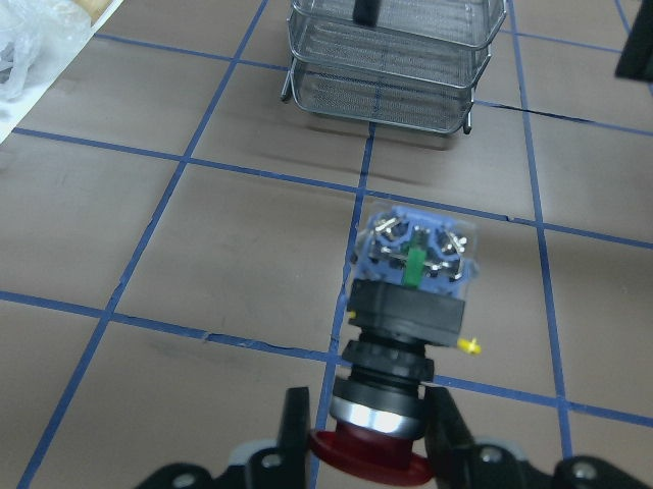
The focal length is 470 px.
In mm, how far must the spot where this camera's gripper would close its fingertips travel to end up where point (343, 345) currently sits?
342

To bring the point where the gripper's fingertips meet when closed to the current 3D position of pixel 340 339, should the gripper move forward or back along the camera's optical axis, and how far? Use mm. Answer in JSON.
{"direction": "forward", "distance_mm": 342}

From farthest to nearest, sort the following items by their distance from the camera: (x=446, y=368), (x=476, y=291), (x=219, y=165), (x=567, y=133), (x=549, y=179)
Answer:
1. (x=567, y=133)
2. (x=549, y=179)
3. (x=219, y=165)
4. (x=476, y=291)
5. (x=446, y=368)

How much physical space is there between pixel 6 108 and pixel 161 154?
31.0 cm

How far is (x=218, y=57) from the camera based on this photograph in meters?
0.771

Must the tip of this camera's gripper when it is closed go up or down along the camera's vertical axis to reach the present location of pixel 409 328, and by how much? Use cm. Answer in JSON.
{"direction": "up", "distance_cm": 3.4}

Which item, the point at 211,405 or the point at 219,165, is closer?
the point at 211,405

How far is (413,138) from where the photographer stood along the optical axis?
69.9 cm

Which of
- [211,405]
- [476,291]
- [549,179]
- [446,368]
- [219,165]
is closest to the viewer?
[211,405]

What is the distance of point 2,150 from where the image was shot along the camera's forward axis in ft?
2.015

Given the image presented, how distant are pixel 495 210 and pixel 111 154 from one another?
0.515 metres

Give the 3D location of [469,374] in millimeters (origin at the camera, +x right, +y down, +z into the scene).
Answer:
(147, 134, 494)

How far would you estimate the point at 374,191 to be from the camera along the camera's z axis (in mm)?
632

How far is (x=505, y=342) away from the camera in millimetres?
519

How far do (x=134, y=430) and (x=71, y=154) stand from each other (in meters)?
0.380

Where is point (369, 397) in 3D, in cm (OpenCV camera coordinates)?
(1.1, 4.3, 13.3)

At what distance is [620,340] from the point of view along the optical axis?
53.3cm

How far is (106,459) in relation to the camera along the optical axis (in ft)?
1.363

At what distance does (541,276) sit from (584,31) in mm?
630

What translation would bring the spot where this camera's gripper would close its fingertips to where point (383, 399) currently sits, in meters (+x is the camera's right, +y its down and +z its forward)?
(0.003, -0.015, -0.028)

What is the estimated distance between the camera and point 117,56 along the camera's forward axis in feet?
2.453

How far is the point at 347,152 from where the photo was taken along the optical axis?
0.669 metres

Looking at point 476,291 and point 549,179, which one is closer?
point 476,291

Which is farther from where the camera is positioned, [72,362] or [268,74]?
[268,74]

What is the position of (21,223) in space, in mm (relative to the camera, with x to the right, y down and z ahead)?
(-359, -27, 551)

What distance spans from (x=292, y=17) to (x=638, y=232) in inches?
21.38

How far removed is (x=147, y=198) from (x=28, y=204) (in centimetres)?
13.8
